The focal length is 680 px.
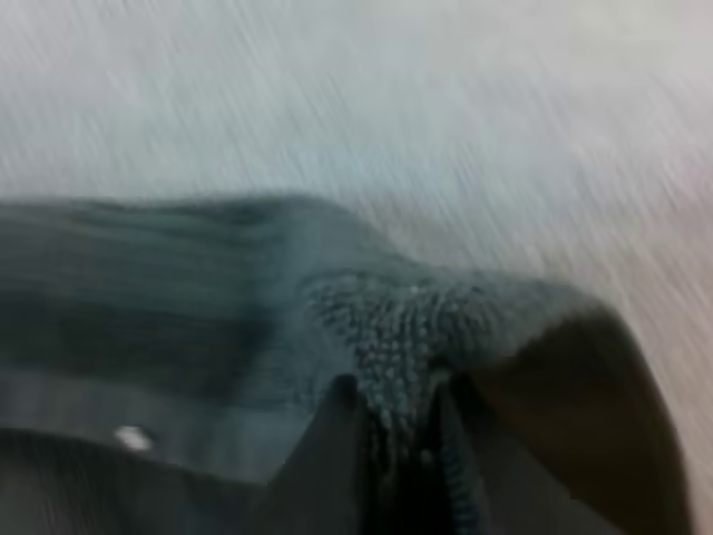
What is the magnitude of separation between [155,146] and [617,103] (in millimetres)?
185

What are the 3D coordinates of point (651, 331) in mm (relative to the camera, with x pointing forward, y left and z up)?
(228, -95, -18)

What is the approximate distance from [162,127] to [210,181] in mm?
35

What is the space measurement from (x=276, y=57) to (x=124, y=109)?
72mm

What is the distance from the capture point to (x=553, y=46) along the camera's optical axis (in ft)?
0.839

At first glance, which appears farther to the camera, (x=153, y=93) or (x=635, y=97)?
(x=153, y=93)

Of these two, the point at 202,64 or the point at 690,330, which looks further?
the point at 202,64

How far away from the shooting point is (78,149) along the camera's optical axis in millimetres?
299

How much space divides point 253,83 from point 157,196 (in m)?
0.062

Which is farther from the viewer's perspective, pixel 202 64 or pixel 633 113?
pixel 202 64

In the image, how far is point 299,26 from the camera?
0.284 metres

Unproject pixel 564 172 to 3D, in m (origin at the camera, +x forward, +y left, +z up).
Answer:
(0.246, -0.072, 0.038)

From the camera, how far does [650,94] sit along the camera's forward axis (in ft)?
0.800

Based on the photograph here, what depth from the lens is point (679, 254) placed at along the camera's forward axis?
23.1 centimetres

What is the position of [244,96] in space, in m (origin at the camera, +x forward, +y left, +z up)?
(0.284, 0.050, 0.076)

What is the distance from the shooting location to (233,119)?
0.928 feet

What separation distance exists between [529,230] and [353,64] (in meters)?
0.099

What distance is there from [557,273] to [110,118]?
20.0cm

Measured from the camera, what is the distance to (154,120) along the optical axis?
29.2 cm

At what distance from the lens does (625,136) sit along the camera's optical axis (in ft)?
0.797

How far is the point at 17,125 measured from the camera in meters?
0.309
